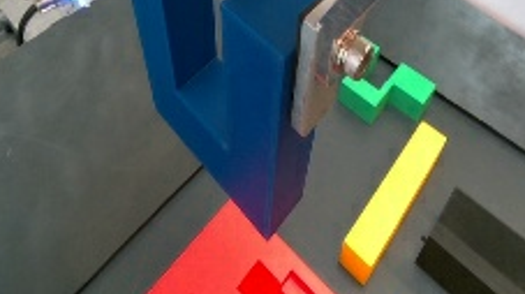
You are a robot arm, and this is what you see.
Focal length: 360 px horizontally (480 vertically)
In the real world, the longest dimension of the yellow bar at <366, 241> is about two hundred one millimetres.
For the blue block at <232, 112> versus the yellow bar at <366, 241>, the deeper object is the yellow bar.
The yellow bar at <366, 241> and the blue block at <232, 112> sit about three hundred two millimetres from each other.
